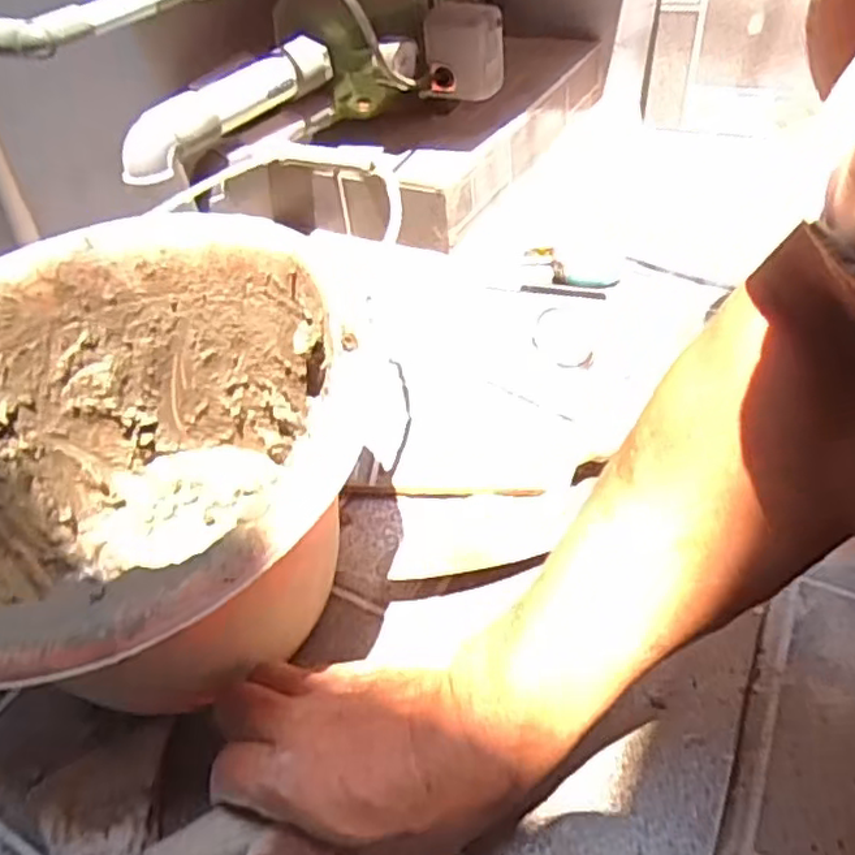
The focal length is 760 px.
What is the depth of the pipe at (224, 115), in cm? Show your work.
Opposite edges: (121, 171), (325, 46)
Real size ≈ 23.0 cm
Size in pixels = sqrt((325 - 121)^2 + (171 - 46)^2) = 239 px
Depth = focal length * real size / size in pixels = 760 * 23.0 / 239 = 73.1 cm
